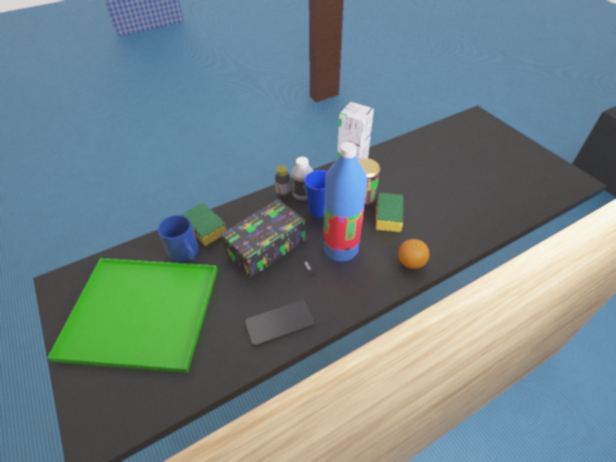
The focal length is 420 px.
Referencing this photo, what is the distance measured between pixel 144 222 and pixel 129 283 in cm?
122.8

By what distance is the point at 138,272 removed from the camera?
1.00 m

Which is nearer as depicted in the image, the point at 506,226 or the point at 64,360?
the point at 64,360

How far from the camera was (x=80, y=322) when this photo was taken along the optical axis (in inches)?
36.00

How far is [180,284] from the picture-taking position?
980 mm

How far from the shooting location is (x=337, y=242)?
974mm

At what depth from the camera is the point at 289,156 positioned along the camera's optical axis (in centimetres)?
247.8

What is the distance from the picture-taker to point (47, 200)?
2246mm

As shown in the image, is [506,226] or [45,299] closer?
[45,299]

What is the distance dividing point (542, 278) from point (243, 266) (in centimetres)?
61.4

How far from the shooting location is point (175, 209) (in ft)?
7.19

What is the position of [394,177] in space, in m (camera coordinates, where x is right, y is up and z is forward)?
(0.255, 0.158, 1.230)

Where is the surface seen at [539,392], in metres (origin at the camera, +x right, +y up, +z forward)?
(0.853, -0.594, 1.533)

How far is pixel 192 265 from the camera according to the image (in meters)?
1.00

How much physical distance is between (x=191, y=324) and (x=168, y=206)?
1.42 m

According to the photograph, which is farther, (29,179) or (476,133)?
(29,179)

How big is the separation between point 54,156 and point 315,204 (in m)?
2.13
